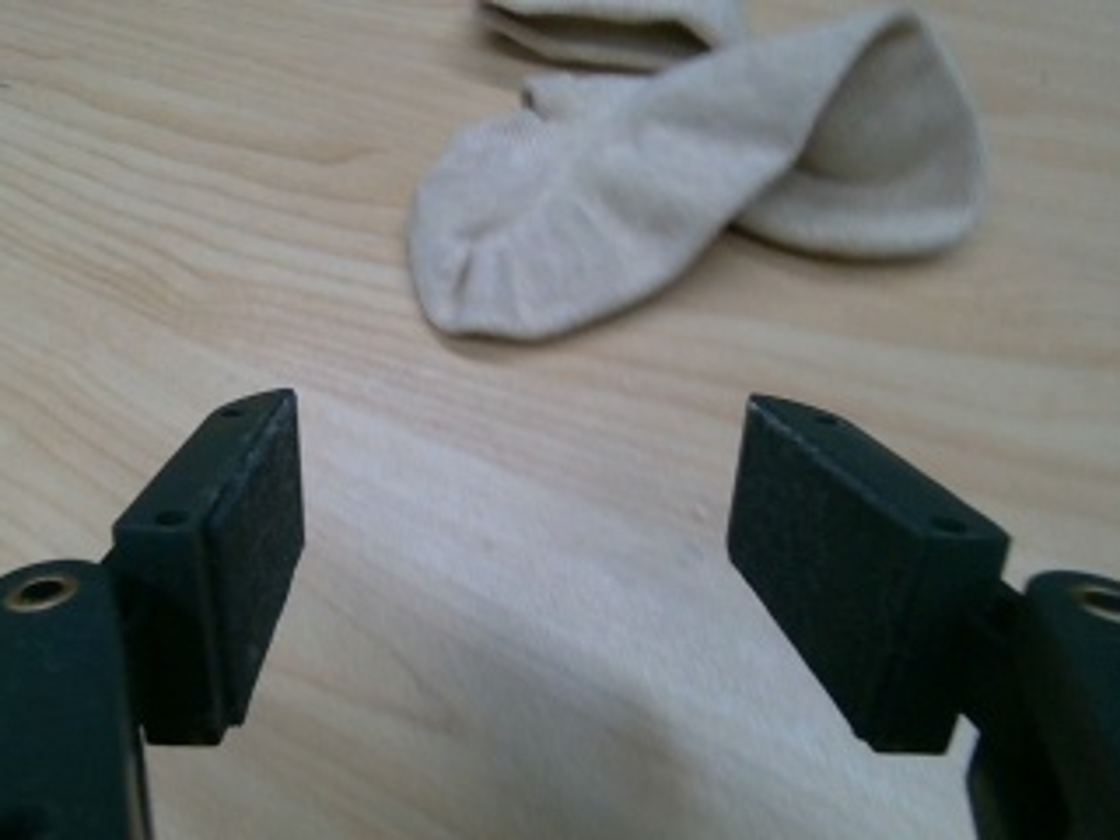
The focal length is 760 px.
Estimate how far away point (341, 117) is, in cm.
23.4
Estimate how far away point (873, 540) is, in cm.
7.4
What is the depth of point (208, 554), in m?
0.068
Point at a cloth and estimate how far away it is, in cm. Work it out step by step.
Pixel: (796, 138)
Opposite edges: (411, 237), (971, 112)
Size in the image = sqrt((971 - 411)^2 + (237 - 112)^2) = 574 px
Actual size: about 14.0 cm
Distance from the camera = focal length * actual size / size in the image = 760 * 14.0 / 574 = 18.5 cm
